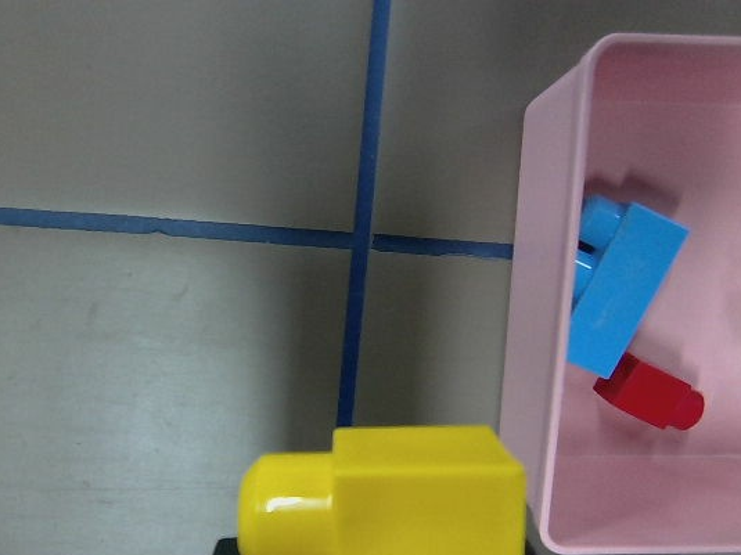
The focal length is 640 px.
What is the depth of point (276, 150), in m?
0.376
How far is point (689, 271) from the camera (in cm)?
39.9
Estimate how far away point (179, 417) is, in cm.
40.5
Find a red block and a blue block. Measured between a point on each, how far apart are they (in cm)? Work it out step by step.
Red block: pixel (639, 388), depth ~ 38.5 cm
Blue block: pixel (629, 245), depth ~ 36.2 cm
Offset across the image ~ 8.4 cm
Depth offset = 38.5 - 36.2 = 2.3 cm
Straight-line distance = sqrt(offset across the image**2 + depth offset**2) = sqrt(8.4**2 + 2.3**2) = 8.7 cm
